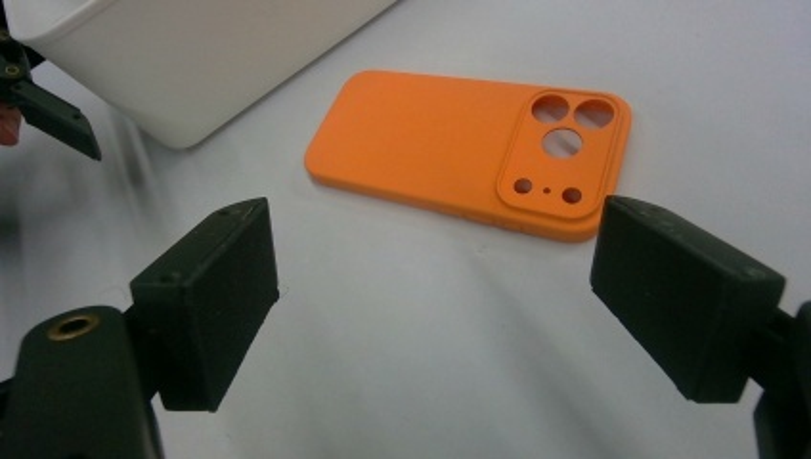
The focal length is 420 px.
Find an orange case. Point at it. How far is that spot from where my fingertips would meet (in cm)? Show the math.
Where the fingertips would meet: at (437, 261), depth: about 11.2 cm
Orange case: at (452, 146), depth: about 20.1 cm
Ahead = object depth - fingertip depth = 20.1 - 11.2 = 8.9 cm
Right of the fingertips: about 1.4 cm
Down from the fingertips: about -4.9 cm
Distance = sqrt(ahead^2 + right^2 + down^2) = sqrt(8.9^2 + 1.4^2 + (-4.9)^2) = 10.3 cm
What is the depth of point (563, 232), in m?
0.172
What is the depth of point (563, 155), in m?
0.184
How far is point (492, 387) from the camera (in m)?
0.159
